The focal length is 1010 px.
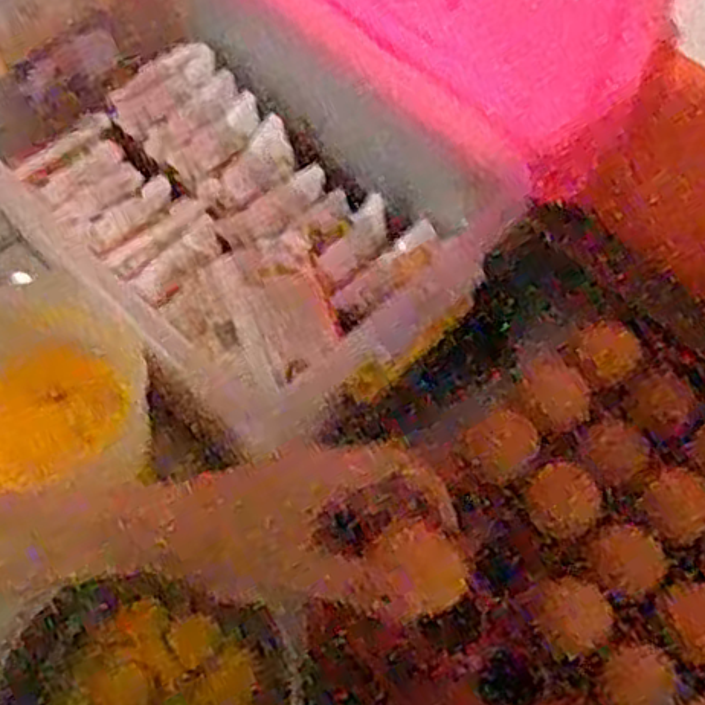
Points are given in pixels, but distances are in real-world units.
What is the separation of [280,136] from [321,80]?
6.3 centimetres

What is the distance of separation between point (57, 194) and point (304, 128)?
228 mm

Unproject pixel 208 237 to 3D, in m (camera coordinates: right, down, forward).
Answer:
(-0.125, -0.100, 0.866)

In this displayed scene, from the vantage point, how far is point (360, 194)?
0.905 metres

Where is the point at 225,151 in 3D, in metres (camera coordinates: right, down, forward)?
(-0.116, -0.182, 0.906)

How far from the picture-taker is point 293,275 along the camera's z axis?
2.524 ft

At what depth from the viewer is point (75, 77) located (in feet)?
3.048

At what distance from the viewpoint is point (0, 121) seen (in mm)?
898

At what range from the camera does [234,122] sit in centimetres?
91.5

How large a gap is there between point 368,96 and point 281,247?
0.640 feet

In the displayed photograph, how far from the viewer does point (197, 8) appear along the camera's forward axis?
0.942 m

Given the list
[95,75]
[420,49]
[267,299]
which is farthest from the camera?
[95,75]

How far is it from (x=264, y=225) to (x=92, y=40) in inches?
9.75

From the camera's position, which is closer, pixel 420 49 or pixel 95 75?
pixel 420 49

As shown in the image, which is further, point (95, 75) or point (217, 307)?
point (95, 75)

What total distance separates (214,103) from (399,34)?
18.7cm

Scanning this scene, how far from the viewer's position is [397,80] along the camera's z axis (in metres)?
0.873

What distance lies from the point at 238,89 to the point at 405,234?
225 millimetres

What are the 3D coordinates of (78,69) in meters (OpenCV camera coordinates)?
(-0.256, -0.264, 0.926)

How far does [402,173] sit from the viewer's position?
2.936 feet

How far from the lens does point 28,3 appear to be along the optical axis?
2.801 feet

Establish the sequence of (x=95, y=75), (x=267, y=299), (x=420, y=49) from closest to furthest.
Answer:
(x=267, y=299) → (x=420, y=49) → (x=95, y=75)

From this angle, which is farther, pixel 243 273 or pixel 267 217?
pixel 267 217
